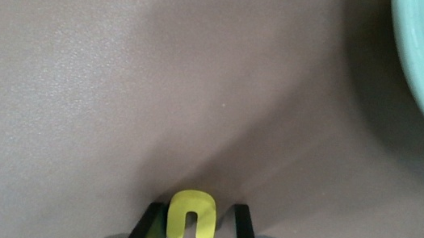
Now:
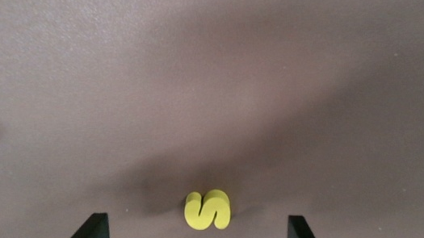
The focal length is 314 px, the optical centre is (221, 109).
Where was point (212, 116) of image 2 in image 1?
[67, 213]
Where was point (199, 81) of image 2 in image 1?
[41, 184]
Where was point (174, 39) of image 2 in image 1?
[1, 153]
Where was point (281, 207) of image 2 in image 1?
out of view
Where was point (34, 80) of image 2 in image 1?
out of view
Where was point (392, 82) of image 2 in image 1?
[233, 132]
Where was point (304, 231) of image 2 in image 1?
on the gripper
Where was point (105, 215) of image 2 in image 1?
on the gripper
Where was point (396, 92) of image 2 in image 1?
[241, 140]
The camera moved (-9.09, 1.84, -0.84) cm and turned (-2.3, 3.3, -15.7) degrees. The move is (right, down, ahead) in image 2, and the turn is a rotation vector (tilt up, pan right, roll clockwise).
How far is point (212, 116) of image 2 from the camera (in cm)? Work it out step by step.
Same point in image 1: (67, 213)
Lens distortion: small
Corrected for the turn = (67, 213) rotated by (2.3, -3.3, 15.7) degrees = (24, 154)
Parallax in x = 24 - 212 = -188 px
Pixels from centre = 24 - 221 = -197 px
Depth = (focal length * move right - pixels from centre * move ahead) / parallax = (314 * (-9.09) - (-197) * (-0.84)) / (-188) = (-2854.26 - 165.48) / (-188) = -3019.74 / (-188) = 16.1 cm
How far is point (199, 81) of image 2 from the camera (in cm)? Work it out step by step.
Same point in image 1: (41, 184)
Lens distortion: small
Corrected for the turn = (41, 184) rotated by (2.3, -3.3, 15.7) degrees = (5, 118)
Parallax in x = 5 - 199 = -194 px
Pixels from centre = 5 - 221 = -216 px
Depth = (focal length * move right - pixels from centre * move ahead) / parallax = (314 * (-9.09) - (-216) * (-0.84)) / (-194) = (-2854.26 - 181.44) / (-194) = -3035.7 / (-194) = 15.6 cm
